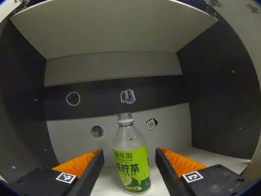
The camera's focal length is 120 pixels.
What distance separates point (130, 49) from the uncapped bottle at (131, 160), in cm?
About 37.0 cm.

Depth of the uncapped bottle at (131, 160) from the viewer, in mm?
I'd say 166 mm.

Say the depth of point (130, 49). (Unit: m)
Approximately 0.369 m.

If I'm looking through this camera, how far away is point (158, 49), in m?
Estimated at 0.385 m.

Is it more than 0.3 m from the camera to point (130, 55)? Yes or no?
yes

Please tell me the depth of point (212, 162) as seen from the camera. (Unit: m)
The depth is 0.231 m.

